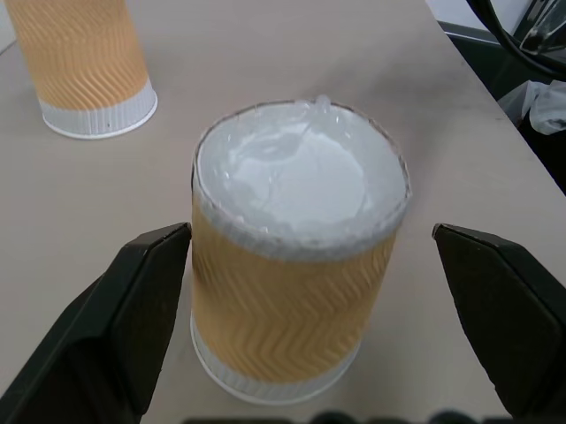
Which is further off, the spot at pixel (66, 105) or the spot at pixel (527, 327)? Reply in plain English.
The spot at pixel (66, 105) sits farther back.

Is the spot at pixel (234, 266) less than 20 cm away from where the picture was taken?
Yes

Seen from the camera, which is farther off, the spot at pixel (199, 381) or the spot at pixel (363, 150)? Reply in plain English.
It would be the spot at pixel (199, 381).

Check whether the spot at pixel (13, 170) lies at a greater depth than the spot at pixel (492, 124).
No

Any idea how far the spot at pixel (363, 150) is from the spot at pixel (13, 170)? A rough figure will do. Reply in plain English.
I get 20 cm.

